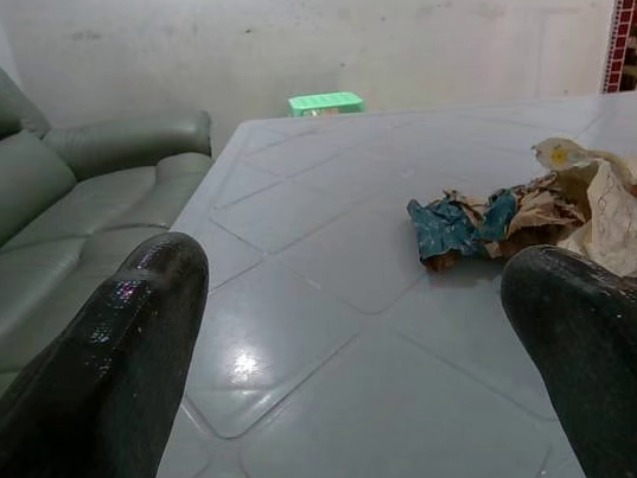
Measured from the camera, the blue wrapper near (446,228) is 13.9in away.
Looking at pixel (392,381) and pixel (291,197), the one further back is pixel (291,197).
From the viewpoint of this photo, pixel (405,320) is 11.0in away.
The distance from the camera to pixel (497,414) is 8.4in.
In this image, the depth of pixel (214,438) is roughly 8.5in.
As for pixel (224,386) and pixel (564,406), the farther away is pixel (224,386).
